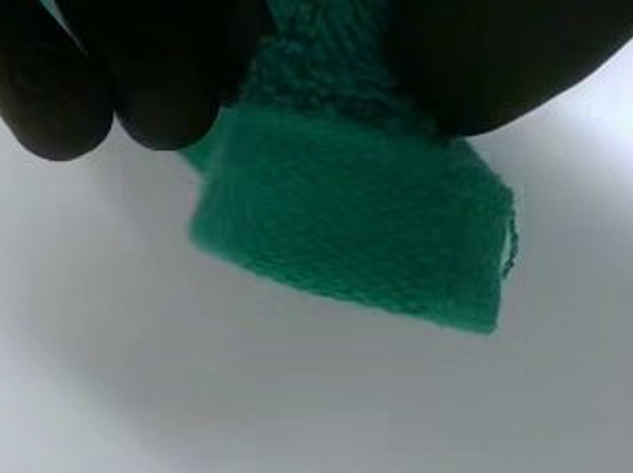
Operator: Where along the depth axis is pixel (252, 379), counting from the camera in m? A rough figure will do. Leave out the unit.
Robot: 0.23
Operator: Please determine how far apart pixel (587, 388) and pixel (252, 379) are. Give it in m. A rough figure will do. Leave out the unit.
Robot: 0.09
Operator: At what distance from the camera does pixel (97, 321) appear in m? A rough figure will do. Leave out the unit.
Robot: 0.23
Operator: Depth estimate for pixel (587, 388), please. Give it in m. A rough figure will do. Leave out the unit.
Robot: 0.22
